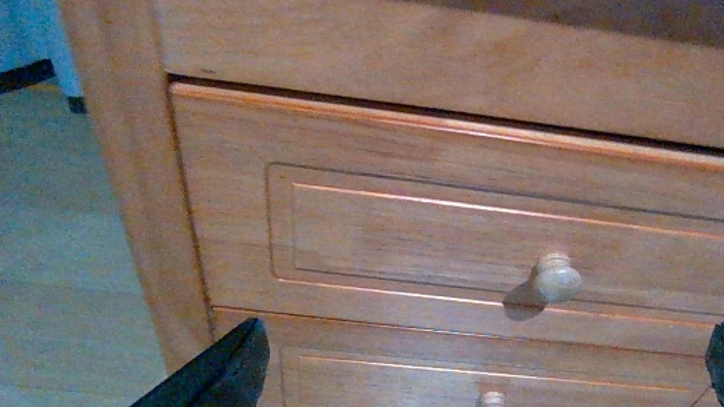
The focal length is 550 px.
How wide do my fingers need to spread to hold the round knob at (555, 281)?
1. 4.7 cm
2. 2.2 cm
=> 2
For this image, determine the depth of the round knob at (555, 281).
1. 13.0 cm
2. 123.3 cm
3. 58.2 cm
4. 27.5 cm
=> 4
